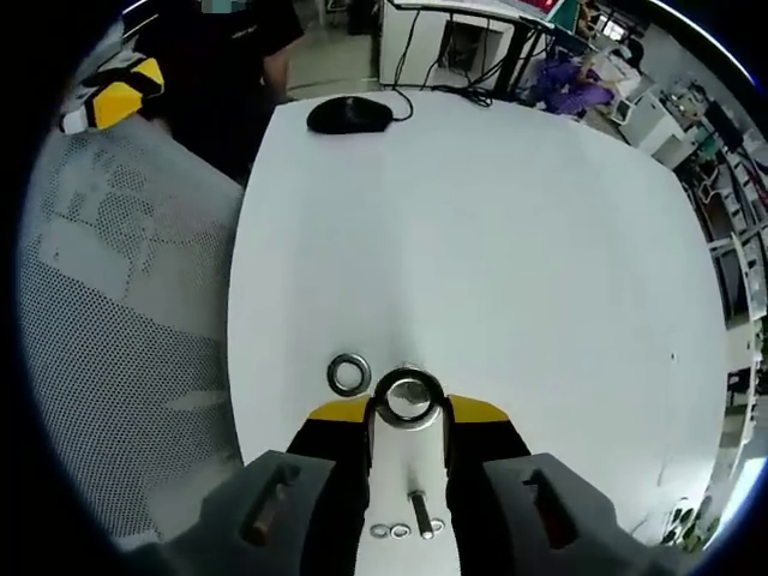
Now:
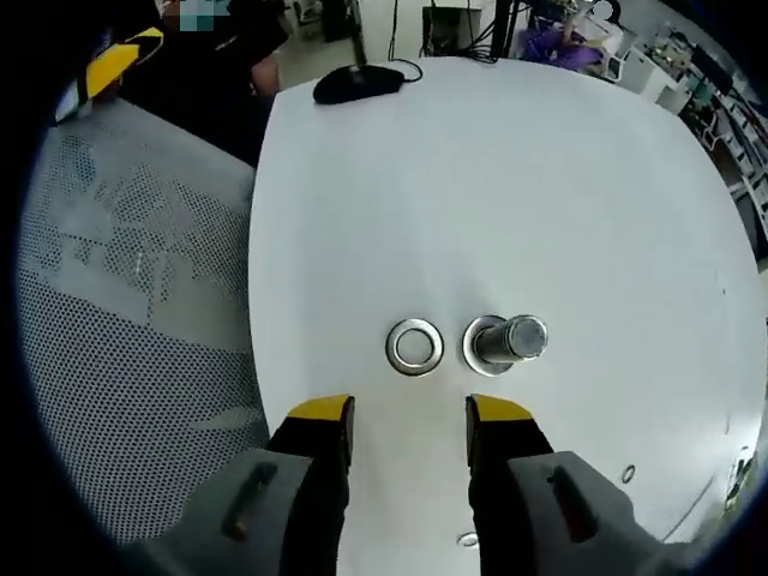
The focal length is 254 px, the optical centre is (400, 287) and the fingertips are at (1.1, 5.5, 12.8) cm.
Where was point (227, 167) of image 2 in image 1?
[217, 182]
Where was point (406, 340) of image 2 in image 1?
[344, 369]
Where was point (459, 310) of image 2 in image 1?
[388, 353]
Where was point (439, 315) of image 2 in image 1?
[371, 354]
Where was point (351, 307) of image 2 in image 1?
[305, 335]
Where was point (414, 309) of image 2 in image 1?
[353, 345]
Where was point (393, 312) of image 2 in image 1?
[336, 345]
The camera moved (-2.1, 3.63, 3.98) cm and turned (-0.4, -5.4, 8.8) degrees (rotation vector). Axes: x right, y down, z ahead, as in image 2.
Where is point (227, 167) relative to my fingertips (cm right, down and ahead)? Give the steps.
Same point in image 1: (217, 182)
Lens distortion: too large to triangulate
Depth ≈ 19.3 cm
Right of the camera ≈ -17.7 cm
Down from the camera ≈ -12.3 cm
Offset = (right, down, depth) − fingertips = (-17.7, -12.3, 19.3) − (1.1, 5.5, 12.8) = (-18.8, -17.8, 6.5) cm
Between the fingers? no
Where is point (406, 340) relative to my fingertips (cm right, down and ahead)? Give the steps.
Same point in image 1: (344, 369)
Lens distortion: too large to triangulate
Depth ≈ 16.0 cm
Right of the camera = (x − centre x) × depth ÷ focal length = (406 − 400) × 16.0 ÷ 254 = 0.4 cm
Down from the camera = (y − centre y) × depth ÷ focal length = (340 − 287) × 16.0 ÷ 254 = 3.3 cm
Offset = (right, down, depth) − fingertips = (0.4, 3.3, 16.0) − (1.1, 5.5, 12.8) = (-0.7, -2.2, 3.2) cm
Between the fingers? no
